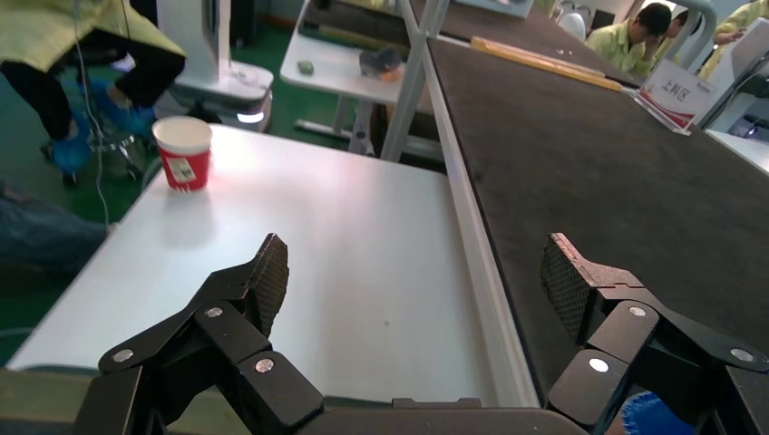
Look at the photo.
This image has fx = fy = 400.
Query: How long do you think the paper cup is?
A: 13 centimeters
B: 4 centimeters
C: 21 centimeters
D: 8 centimeters
Result: A
